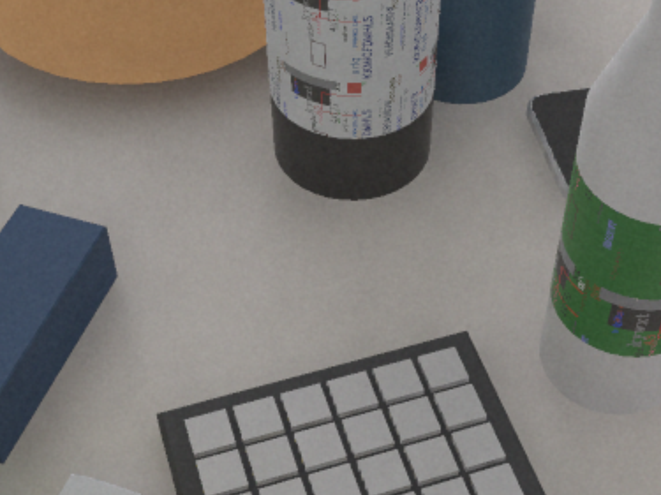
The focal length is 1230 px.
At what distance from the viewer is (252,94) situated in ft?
2.041

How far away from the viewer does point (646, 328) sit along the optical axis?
0.449 metres

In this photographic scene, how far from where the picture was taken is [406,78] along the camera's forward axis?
20.71 inches

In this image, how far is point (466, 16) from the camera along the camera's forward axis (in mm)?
574

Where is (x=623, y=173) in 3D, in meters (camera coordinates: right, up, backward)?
(0.096, 0.024, -0.398)

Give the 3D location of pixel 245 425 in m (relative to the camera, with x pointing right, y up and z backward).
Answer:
(-0.032, -0.068, -0.474)

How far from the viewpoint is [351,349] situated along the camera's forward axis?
1.696 feet

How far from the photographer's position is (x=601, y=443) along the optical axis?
1.590 feet

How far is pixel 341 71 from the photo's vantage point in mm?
514

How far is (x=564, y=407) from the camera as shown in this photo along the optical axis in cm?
49.6

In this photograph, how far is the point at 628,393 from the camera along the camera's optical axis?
48.2 cm
